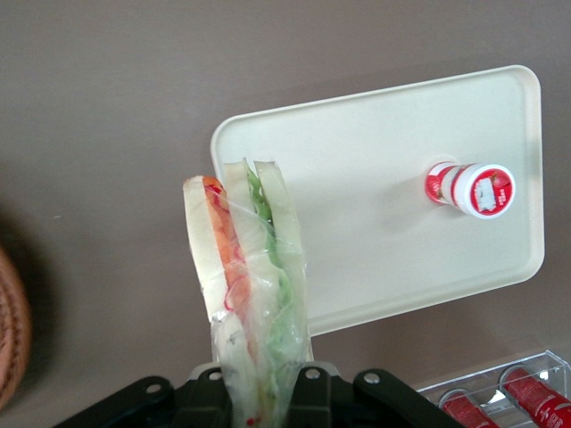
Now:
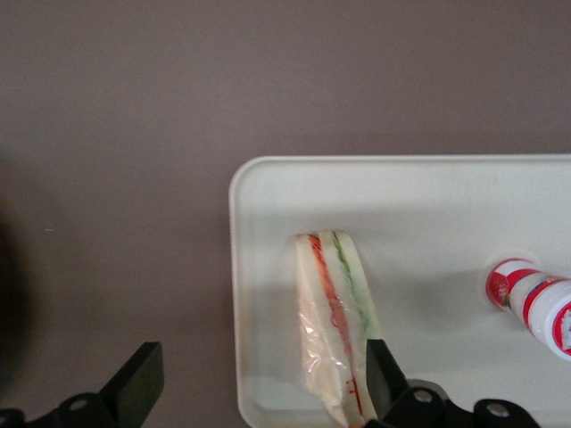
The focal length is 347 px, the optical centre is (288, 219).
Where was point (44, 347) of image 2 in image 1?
[74, 321]
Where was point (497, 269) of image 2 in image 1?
[430, 173]
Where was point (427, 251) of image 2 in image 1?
[376, 169]
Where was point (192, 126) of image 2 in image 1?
[167, 101]
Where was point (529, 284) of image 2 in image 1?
[451, 174]
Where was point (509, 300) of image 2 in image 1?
[441, 191]
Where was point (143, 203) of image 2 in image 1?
[137, 176]
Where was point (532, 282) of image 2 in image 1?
[453, 172]
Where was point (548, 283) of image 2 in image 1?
[463, 169]
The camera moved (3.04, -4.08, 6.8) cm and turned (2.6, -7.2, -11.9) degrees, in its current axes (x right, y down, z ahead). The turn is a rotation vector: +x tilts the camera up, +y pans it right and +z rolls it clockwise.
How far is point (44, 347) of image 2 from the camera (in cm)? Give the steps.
In image 1: (74, 321)
Lens distortion: small
Without the rotation = (74, 321) rotated by (-2.6, 7.2, 11.9) degrees = (111, 291)
Shift in x = 111 - 44 = 67 px
Pixels from centre = 111 - 288 = -177 px
Depth = (focal length * move right - pixels from centre * move ahead) / shift = (347 * 3.04 - (-177) * 6.8) / 67 = (1054.88 - (-1203.6)) / 67 = 2258.48 / 67 = 33.7 cm
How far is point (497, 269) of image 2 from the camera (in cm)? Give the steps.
In image 1: (430, 173)
Lens distortion: small
Without the rotation = (430, 173) rotated by (-2.6, 7.2, 11.9) degrees = (488, 223)
Shift in y = 223 - 269 = -46 px
Pixels from centre = 223 - 219 = 4 px
Depth = (focal length * move down - pixels from centre * move ahead) / shift = (347 * (-4.08) - 4 * 6.8) / (-46) = (-1415.76 - 27.2) / (-46) = -1442.96 / (-46) = 31.4 cm
